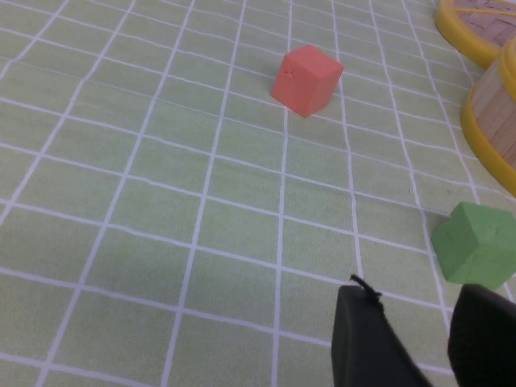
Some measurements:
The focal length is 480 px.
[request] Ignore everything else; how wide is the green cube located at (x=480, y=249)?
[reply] approximately 5.4 cm
